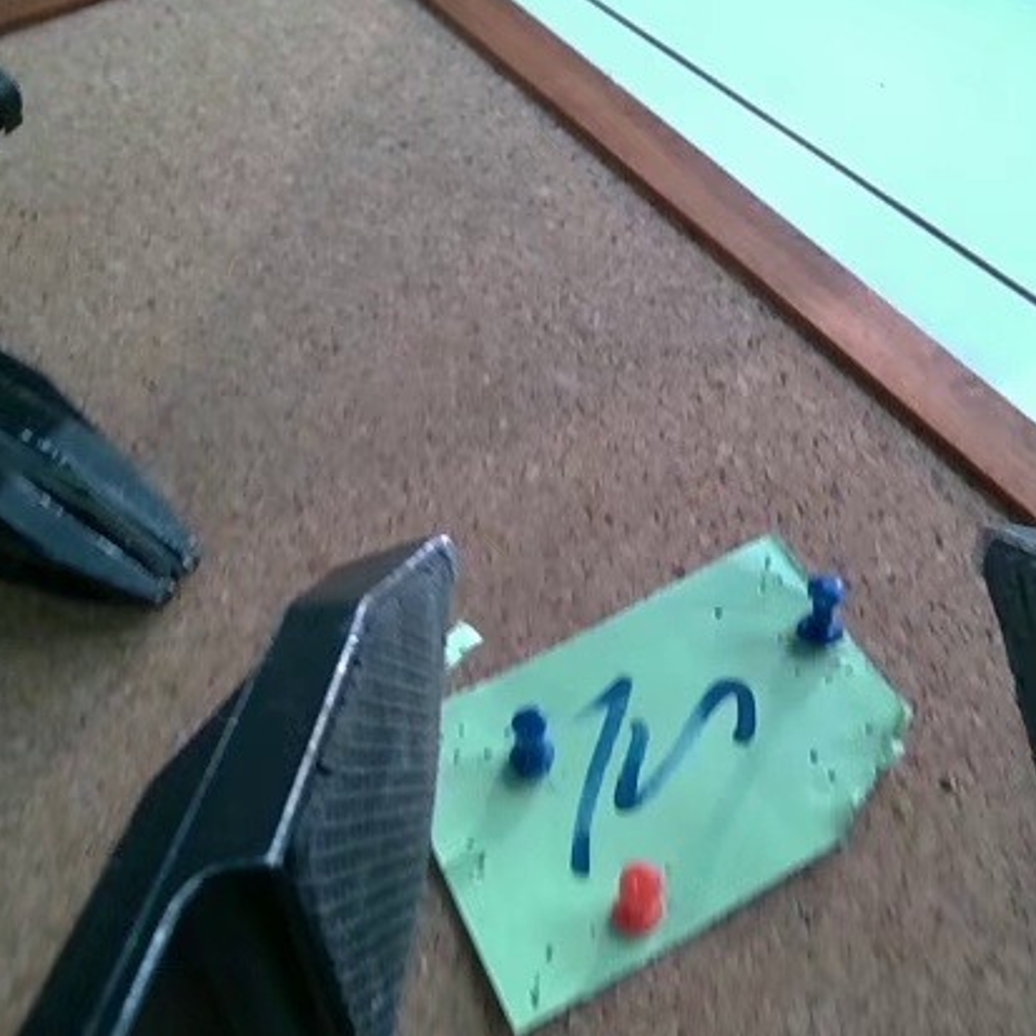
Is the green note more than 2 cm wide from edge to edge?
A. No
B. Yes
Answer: B. Yes
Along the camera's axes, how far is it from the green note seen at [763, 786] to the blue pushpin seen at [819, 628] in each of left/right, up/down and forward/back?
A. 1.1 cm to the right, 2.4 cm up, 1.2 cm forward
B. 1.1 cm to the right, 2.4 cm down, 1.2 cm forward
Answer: A. 1.1 cm to the right, 2.4 cm up, 1.2 cm forward
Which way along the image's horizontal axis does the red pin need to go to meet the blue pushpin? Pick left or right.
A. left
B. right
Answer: B. right
